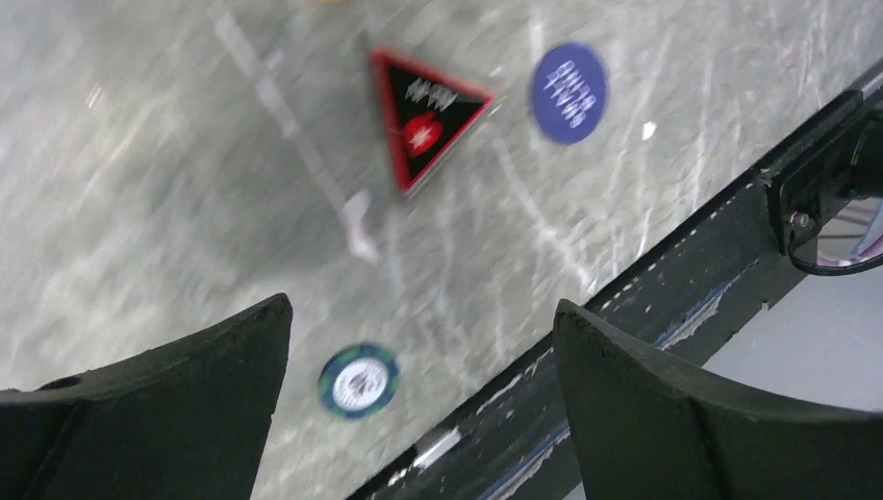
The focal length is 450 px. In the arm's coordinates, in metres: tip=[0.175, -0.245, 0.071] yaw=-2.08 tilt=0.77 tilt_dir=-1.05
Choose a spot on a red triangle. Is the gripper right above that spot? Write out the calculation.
Red triangle: pixel (422, 116)
Spot straight below the gripper: (365, 260)
Gap right in the picture ≈ 0.023 m
Gap up in the picture ≈ 0.063 m
Picture right, in the arm's axes = (cos(yaw), sin(yaw)) = (cos(-2.08), sin(-2.08)) = (-0.487, -0.873)
Picture up, in the arm's axes = (-sin(yaw), cos(yaw)) = (0.873, -0.487)
Move = gap right × picture right + gap up × picture up = 0.023 × (-0.487, -0.873) + 0.063 × (0.873, -0.487) = (0.044, -0.051) m
New position = tip + move = (0.175, -0.245) + (0.044, -0.051) = (0.219, -0.296) m
Length of the move = √(0.044² + (-0.051)²) = 0.067 m
Lined up (within 0.02 m)? 0.067 ≥ 0.02, so no
